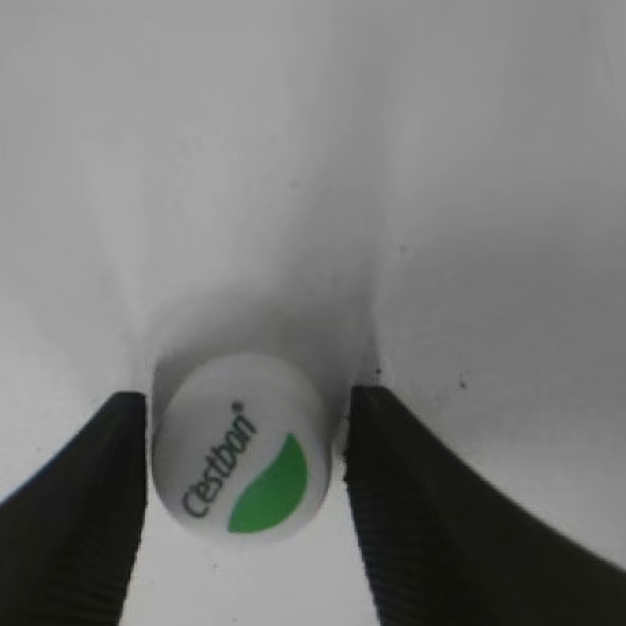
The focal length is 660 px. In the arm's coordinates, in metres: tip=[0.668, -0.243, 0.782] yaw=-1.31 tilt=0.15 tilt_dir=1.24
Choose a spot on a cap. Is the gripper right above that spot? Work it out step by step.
Cap: pixel (240, 465)
Where the gripper would land: (249, 439)
Gap right in the image ≈ 0.000 m
Gap up in the image ≈ 0.004 m
Image right, in the arm's axes = (cos(yaw), sin(yaw)) = (cos(-1.31), sin(-1.31)) = (0.258, -0.966)
Image up, in the arm's axes = (-sin(yaw), cos(yaw)) = (0.966, 0.258)
Move = gap right * image right + gap up * image up = 0.000 * (0.258, -0.966) + 0.004 * (0.966, 0.258) = (0.004, 0.001) m
New position = tip + move = (0.668, -0.243) + (0.004, 0.001) = (0.672, -0.242) m
Distance to move = sqrt(0.004^2 + 0.001^2) = 0.004 m
Lined up (within 0.02 m)? 0.004 < 0.02, so yes
